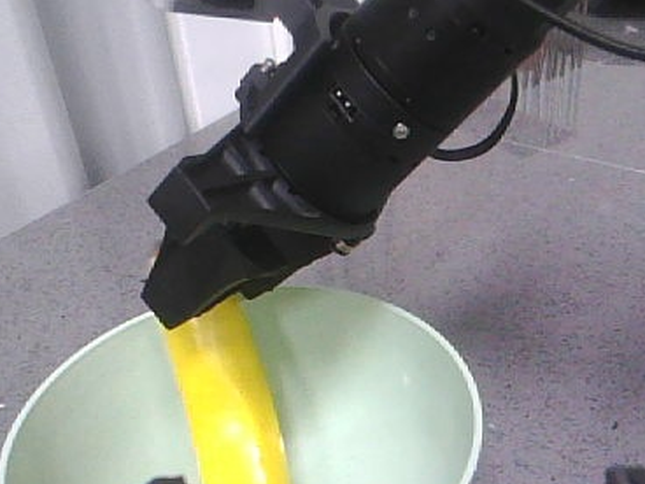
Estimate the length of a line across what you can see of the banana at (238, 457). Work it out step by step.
True size: about 3.8 cm
Endpoints: (200, 465), (283, 448)
Size in the image = sqrt((283 - 200)^2 + (465 - 448)^2) = 85 px
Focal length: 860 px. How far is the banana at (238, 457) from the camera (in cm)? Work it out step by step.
Distance from the camera = focal length * true size / size in the image = 860 * 3.8 / 85 = 38.4 cm
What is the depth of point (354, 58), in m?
0.299
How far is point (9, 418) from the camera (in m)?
0.492
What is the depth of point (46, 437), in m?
0.365
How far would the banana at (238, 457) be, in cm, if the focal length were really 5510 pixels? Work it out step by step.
Distance from the camera = focal length * true size / size in the image = 5510 * 3.8 / 85 = 246.3 cm
